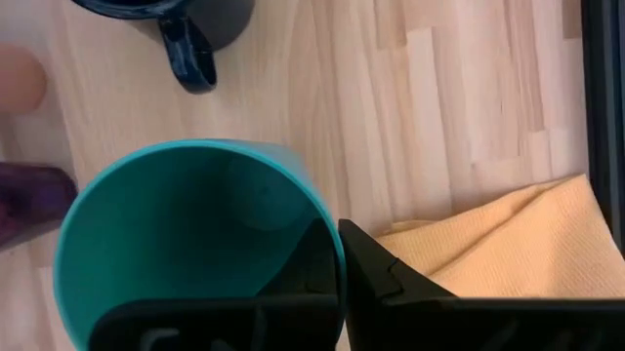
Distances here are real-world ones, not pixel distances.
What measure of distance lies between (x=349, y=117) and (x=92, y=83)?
207 millimetres

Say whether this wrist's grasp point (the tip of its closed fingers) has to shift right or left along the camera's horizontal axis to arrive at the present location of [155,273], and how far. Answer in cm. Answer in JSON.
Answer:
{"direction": "left", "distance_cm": 6.9}

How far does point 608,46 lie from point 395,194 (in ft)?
0.719

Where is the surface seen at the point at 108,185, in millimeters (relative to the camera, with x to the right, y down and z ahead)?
(-57, 2, 90)

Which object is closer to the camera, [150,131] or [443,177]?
[150,131]

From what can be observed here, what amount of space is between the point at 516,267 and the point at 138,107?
1.110 feet

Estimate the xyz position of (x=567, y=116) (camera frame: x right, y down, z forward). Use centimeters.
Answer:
(23.4, -5.6, 28.5)

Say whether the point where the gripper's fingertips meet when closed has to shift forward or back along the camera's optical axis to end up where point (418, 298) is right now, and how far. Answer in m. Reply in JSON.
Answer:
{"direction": "back", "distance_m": 0.051}

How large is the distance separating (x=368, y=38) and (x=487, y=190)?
17.5 cm

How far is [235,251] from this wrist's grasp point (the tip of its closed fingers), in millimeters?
76

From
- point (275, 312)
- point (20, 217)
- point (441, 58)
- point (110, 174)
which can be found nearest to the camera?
point (275, 312)

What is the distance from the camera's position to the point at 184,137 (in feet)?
0.805

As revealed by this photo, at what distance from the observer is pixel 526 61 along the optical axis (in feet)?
0.917

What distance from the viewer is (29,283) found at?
294 mm

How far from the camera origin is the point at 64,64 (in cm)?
24.1

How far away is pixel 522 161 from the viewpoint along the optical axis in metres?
0.288

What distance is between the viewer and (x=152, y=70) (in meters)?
0.241

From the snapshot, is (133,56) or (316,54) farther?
(316,54)

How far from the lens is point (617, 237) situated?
11.09 inches

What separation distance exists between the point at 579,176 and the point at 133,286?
13.95 inches

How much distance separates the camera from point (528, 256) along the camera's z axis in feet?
0.898

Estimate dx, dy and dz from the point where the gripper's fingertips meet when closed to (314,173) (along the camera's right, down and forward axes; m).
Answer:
(-0.006, -0.023, 0.174)

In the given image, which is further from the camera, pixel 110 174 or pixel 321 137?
pixel 321 137

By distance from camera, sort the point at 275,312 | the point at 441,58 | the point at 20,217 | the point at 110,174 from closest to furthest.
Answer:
1. the point at 275,312
2. the point at 110,174
3. the point at 20,217
4. the point at 441,58

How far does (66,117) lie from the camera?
0.794ft

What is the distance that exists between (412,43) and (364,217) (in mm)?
160

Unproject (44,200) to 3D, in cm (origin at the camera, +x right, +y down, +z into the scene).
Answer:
(-21.4, 1.8, 25.3)
